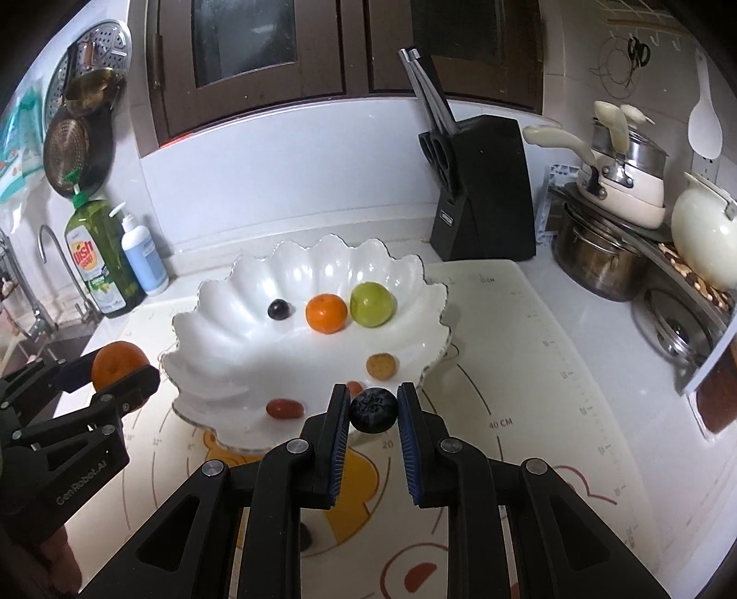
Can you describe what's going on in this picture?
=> Black grippers are working over a kitchen counter, one holding a small dark round item and another holding an orange one. Between them and the wall is a scalloped white dish with several small fruit-like items in it, resting on a printed mat. Soap bottles, knives, pots and pans are around the edges of the counter.
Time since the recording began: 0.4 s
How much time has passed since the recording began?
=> 0.4 s
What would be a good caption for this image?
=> Robotic grippers handle small fruit-like items around a scalloped white dish on a kitchen counter.
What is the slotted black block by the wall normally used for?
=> Storing kitchen knives
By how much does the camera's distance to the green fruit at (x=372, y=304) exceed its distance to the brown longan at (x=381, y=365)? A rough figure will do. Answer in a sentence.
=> The depth gap between the brown longan at (x=381, y=365) and the farther green fruit at (x=372, y=304) is 42 millimeters.
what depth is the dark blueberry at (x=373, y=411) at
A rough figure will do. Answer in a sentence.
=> Judging by eye, the dark blueberry at (x=373, y=411) is 112 millimeters from the camera.
